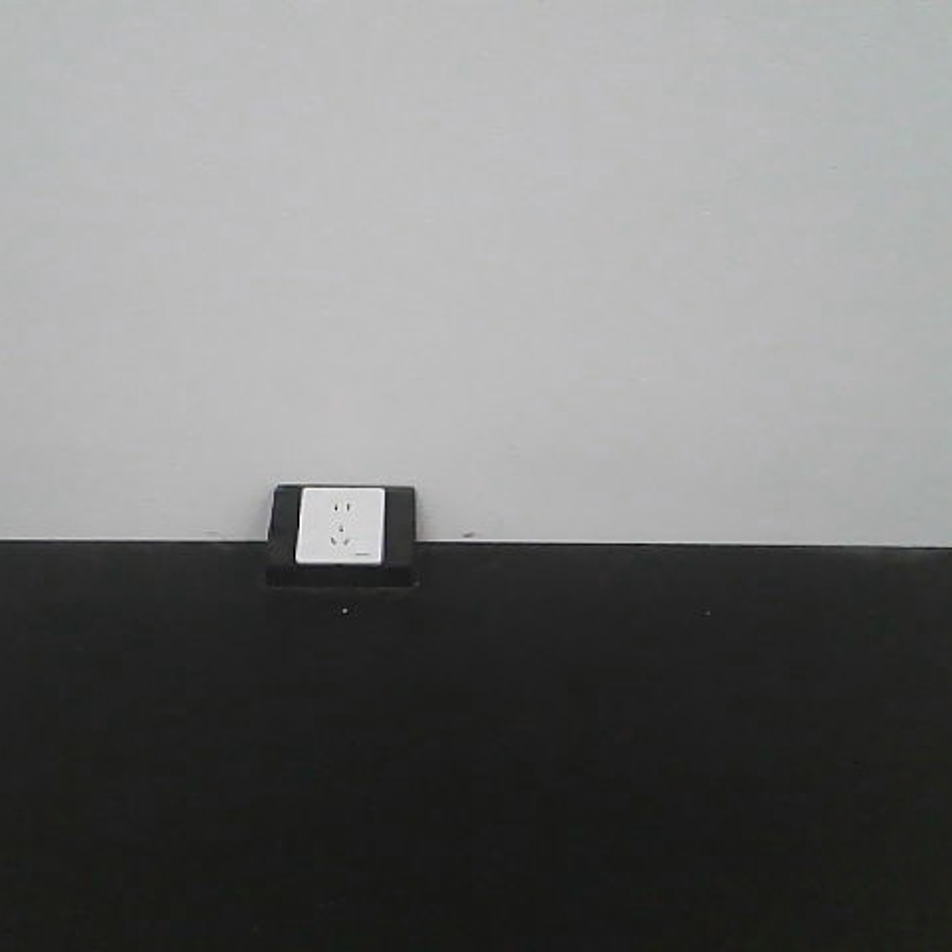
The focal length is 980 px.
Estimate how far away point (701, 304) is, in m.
0.940
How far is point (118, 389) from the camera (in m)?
0.981
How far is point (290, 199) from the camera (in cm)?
89.8
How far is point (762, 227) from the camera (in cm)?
91.7
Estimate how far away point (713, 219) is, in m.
0.909
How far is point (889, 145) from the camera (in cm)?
88.1
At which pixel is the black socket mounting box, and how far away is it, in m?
(318, 536), 0.970 m
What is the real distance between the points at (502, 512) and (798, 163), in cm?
44.1
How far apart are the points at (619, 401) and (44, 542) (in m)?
0.627
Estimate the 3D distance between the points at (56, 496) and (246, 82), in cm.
47.4
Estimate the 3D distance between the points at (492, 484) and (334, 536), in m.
0.176
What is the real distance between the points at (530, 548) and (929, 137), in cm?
54.0
